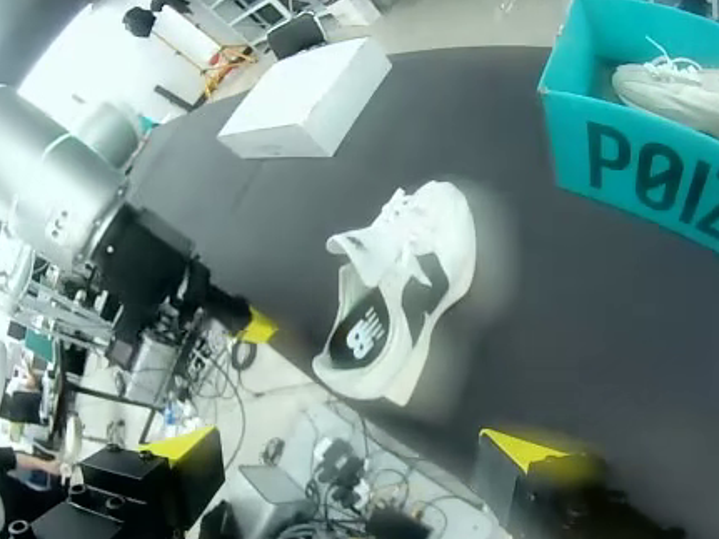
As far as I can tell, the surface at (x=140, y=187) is 62.0 in from the camera.
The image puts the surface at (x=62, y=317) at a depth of 62.6 in.
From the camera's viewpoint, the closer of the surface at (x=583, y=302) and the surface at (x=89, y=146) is the surface at (x=89, y=146).
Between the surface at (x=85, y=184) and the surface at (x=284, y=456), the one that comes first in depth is the surface at (x=85, y=184).
